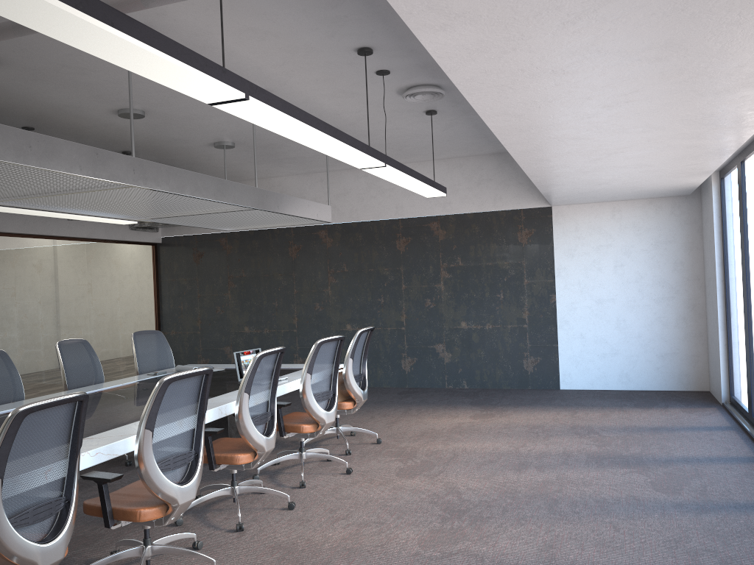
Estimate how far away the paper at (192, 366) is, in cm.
679.3
